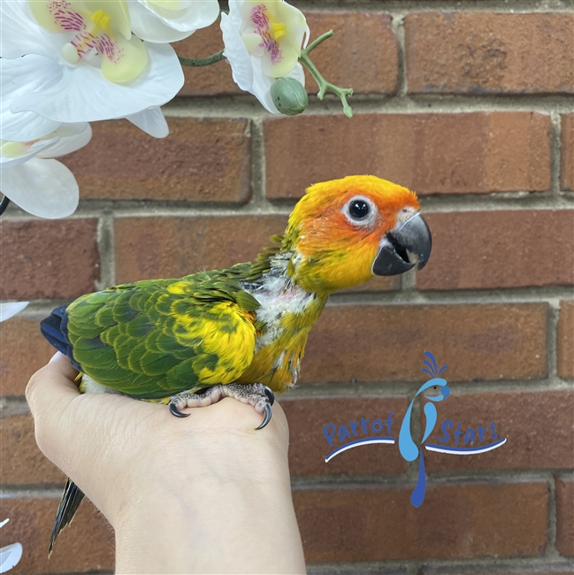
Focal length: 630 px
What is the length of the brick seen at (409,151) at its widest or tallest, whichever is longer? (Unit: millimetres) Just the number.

189

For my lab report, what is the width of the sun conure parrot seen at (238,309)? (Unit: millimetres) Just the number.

73

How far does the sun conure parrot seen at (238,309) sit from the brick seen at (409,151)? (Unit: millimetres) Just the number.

174

